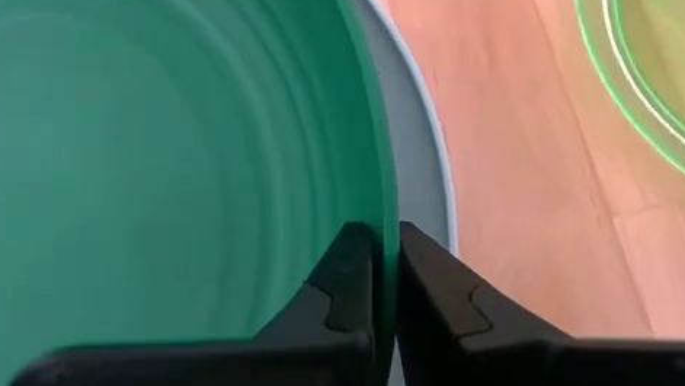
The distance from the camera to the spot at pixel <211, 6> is 0.136 metres.
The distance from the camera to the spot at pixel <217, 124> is 0.140 metres.
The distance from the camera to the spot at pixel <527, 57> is 0.159 metres.
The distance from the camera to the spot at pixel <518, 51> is 0.160 metres.
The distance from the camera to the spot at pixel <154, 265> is 0.144 metres.
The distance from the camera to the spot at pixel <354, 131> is 0.118 metres.
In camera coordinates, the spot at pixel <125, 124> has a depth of 0.145 metres.
